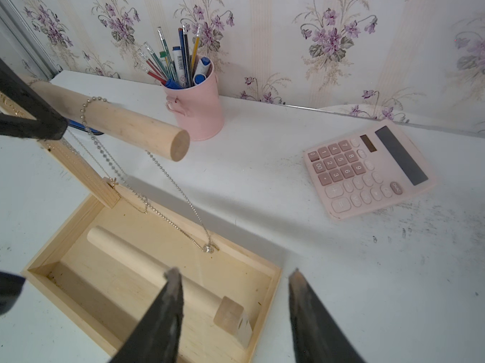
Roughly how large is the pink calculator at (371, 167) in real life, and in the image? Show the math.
Real span ≈ 14.9 cm
Edge pixels: (316, 189), (418, 150)
Apparent span = √((418 − 316)² + (189 − 150)²) = 109 px
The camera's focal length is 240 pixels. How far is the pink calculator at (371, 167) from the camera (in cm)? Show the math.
Distance from the camera = focal length × real span / apparent span = 240 × 14.9 / 109 = 32.8 cm
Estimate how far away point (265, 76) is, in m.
0.493
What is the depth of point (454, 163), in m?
0.370
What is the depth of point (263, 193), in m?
0.377
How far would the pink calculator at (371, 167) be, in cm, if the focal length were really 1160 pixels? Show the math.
Distance from the camera = focal length × real span / apparent span = 1160 × 14.9 / 109 = 158.6 cm
